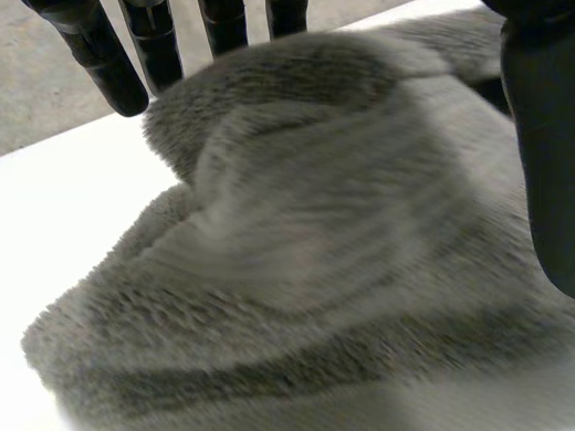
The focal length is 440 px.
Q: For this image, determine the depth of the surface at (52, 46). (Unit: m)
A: 0.566 meters
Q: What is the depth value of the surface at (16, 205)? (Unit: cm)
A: 46.2 centimeters
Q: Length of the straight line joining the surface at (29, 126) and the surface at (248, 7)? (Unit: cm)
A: 35.4 centimeters
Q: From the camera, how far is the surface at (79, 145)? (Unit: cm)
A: 55.2 centimeters
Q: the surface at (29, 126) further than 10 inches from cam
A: yes
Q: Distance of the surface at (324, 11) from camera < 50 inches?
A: yes
